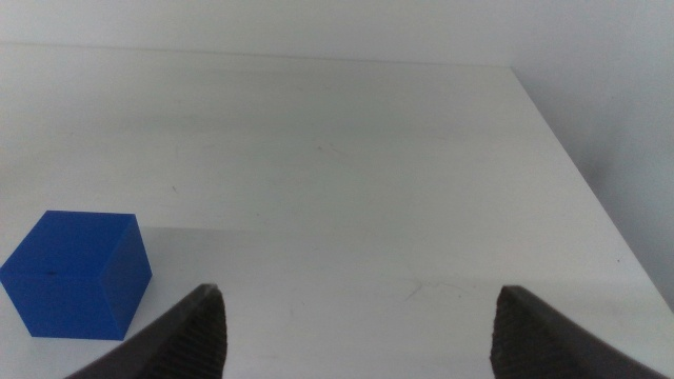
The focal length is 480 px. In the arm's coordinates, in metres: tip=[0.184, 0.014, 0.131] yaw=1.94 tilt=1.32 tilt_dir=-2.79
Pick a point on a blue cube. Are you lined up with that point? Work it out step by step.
Blue cube: pixel (76, 274)
Going straight down, the gripper lands: below the image
Error right in the image ~ -0.133 m
Error up in the image ~ 0.092 m
Image right, in the arm's axes = (cos(yaw), sin(yaw)) = (cos(1.94), sin(1.94)) = (-0.361, 0.933)
Image up, in the arm's axes = (-sin(yaw), cos(yaw)) = (-0.933, -0.361)
Move = error right * image right + error up * image up = -0.133 * (-0.361, 0.933) + 0.092 * (-0.933, -0.361) = (-0.038, -0.157) m
Goal = tip + move = (0.184, 0.014) + (-0.038, -0.157) = (0.146, -0.143) m
Length of the move = sqrt((-0.038)**2 + (-0.157)**2) = 0.162 m
Lined up (within 0.02 m)? 0.162 >= 0.02, so no
